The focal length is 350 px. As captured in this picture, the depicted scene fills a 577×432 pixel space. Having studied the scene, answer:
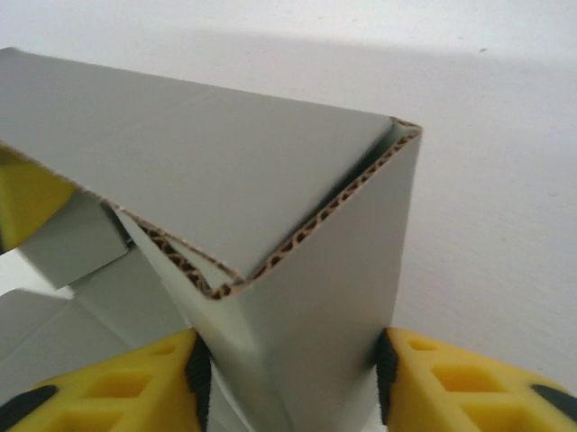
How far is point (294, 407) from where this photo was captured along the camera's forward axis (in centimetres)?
6.9

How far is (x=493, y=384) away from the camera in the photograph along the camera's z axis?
0.066 m

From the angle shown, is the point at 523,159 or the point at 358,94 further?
the point at 358,94

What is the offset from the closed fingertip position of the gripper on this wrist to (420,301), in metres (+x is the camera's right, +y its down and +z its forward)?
(0.044, -0.006, 0.027)

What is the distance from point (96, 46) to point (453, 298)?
0.981 ft

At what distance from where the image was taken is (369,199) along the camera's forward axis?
5.8 cm

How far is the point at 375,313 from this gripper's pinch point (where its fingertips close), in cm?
2.6

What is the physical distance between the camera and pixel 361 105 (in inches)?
5.96

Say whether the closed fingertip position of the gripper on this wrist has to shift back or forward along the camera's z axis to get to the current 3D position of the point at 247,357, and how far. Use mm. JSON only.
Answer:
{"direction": "back", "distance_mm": 34}

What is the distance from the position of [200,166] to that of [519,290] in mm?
104

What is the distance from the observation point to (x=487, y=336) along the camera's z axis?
0.359 feet

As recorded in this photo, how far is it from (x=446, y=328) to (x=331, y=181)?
0.088 m

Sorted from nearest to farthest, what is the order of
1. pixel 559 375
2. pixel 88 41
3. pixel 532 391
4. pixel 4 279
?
pixel 532 391 < pixel 559 375 < pixel 4 279 < pixel 88 41

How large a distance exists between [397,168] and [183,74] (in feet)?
0.619

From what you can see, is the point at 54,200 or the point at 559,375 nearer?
the point at 559,375

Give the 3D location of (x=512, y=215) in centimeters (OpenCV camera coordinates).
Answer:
(7.3, 0.0, 11.5)

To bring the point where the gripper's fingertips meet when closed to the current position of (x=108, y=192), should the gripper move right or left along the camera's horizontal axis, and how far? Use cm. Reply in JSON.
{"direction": "left", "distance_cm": 3.2}

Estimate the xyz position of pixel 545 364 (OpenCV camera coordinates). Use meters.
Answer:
(0.074, 0.043, 0.101)

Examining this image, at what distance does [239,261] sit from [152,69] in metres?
0.225

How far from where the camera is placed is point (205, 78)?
0.201 metres

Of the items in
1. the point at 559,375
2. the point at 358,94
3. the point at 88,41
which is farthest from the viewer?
the point at 88,41

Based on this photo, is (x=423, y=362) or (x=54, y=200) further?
(x=54, y=200)

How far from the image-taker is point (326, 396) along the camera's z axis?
0.079 meters

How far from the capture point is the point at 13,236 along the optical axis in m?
0.122

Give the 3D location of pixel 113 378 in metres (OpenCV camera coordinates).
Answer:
(-0.036, 0.033, 0.071)

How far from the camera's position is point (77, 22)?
294 millimetres

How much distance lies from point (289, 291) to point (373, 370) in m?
0.062
